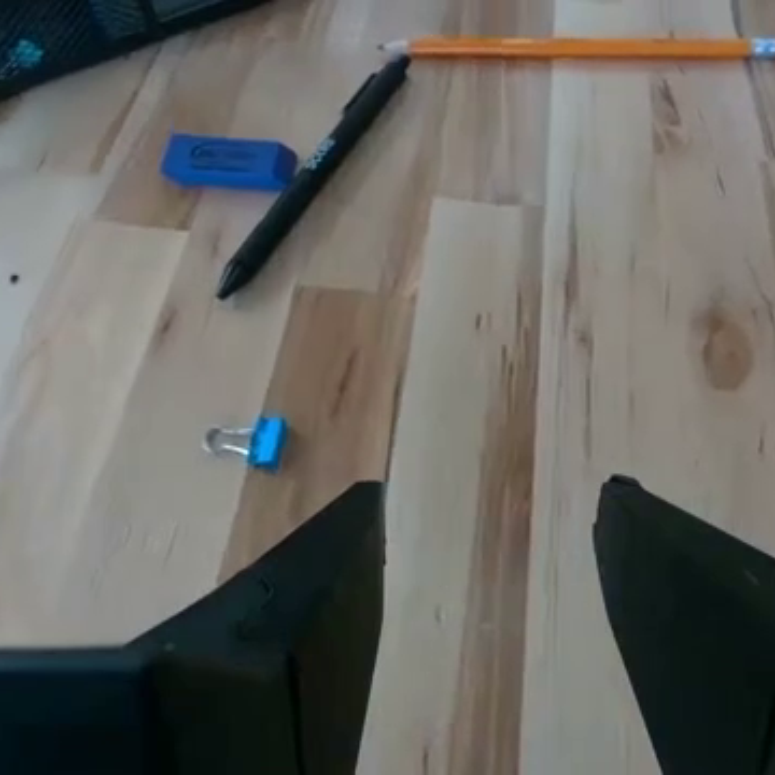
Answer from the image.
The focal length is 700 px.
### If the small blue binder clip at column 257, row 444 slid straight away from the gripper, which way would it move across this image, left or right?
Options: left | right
left

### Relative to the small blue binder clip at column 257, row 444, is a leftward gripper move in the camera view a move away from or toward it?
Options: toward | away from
toward

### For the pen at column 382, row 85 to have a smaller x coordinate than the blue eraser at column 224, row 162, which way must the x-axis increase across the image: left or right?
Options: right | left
left

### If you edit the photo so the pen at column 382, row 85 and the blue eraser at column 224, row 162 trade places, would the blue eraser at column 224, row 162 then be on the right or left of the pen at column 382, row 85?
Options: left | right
right

